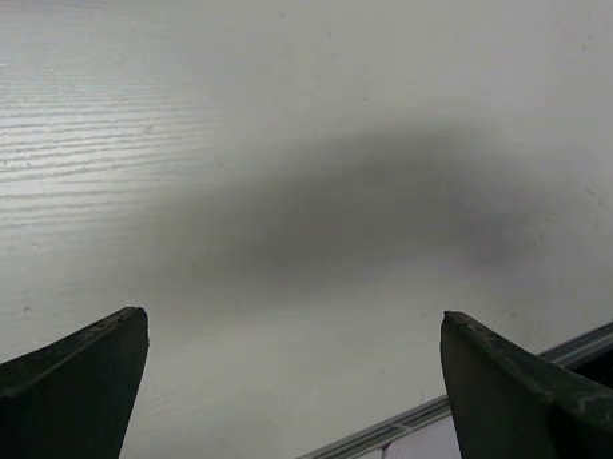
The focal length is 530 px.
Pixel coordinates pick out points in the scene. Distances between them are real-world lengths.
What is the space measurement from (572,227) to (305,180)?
0.319m

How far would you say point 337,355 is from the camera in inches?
14.51

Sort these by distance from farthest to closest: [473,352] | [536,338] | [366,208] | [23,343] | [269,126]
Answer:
[536,338], [366,208], [269,126], [23,343], [473,352]

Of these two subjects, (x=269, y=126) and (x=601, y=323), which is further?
(x=601, y=323)

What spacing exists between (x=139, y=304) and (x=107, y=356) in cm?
18.8

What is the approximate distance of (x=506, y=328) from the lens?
1.524ft

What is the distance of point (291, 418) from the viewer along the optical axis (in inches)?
13.57

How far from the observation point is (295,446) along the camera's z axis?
13.51 inches

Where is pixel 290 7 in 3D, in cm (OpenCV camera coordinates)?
(-1.1, -15.9, 38.5)

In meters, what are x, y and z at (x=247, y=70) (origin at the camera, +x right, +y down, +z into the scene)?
(-0.039, -0.107, 0.360)

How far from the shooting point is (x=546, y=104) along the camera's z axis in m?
0.534

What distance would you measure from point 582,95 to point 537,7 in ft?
0.350

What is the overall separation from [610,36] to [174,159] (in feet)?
1.820

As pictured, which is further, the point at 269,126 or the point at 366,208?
the point at 366,208

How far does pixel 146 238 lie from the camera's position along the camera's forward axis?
0.310 meters

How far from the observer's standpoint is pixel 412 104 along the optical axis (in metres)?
0.436

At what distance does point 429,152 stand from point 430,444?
23.6 cm

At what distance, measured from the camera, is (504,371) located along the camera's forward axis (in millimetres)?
96

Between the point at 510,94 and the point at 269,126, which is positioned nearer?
the point at 269,126

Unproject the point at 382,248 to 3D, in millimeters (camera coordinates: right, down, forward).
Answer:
(58, 15, 401)

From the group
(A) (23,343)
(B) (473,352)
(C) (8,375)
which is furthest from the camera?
(A) (23,343)

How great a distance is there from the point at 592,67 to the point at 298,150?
0.408 metres

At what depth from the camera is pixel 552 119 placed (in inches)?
21.14
